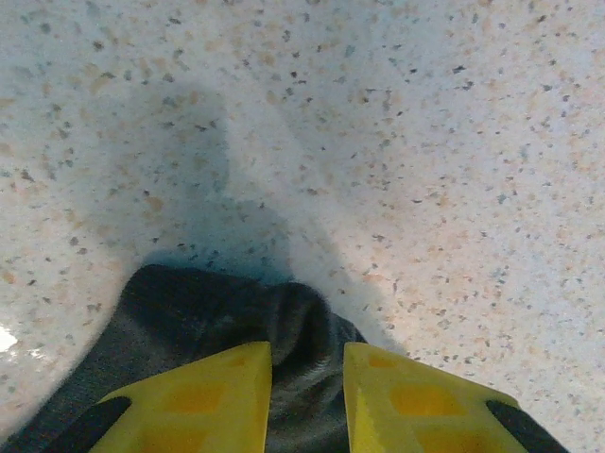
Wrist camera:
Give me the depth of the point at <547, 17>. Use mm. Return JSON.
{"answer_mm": 128}
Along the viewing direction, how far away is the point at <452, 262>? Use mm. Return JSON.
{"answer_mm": 140}
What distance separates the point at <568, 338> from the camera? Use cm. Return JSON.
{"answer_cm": 17.5}
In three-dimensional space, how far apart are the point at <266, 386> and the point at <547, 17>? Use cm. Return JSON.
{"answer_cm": 15.2}
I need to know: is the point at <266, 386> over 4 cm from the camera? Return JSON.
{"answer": true}
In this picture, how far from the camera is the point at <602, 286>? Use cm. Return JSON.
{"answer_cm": 17.5}
